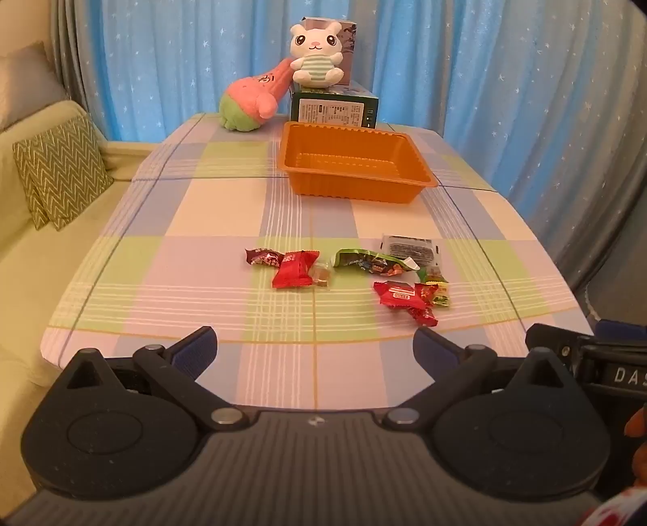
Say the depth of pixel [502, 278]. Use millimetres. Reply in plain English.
Measured from the camera, pixel [502, 278] is 410 mm away.
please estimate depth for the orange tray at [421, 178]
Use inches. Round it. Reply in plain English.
The depth of the orange tray at [421, 178] is 20 in.
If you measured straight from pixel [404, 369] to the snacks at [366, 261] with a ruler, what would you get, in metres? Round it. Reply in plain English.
The vector from pixel [404, 369] to the snacks at [366, 261] has a length of 0.14 m.
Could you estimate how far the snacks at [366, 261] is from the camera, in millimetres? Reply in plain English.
The camera sees the snacks at [366, 261] at a depth of 379 mm.
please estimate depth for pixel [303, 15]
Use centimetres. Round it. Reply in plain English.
From the lens, pixel [303, 15] is about 75 cm away.
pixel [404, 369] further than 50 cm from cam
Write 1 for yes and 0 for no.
0
